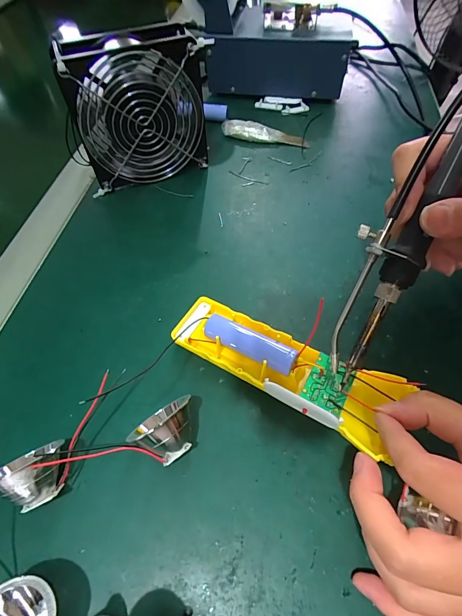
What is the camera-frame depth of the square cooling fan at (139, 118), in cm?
32.1
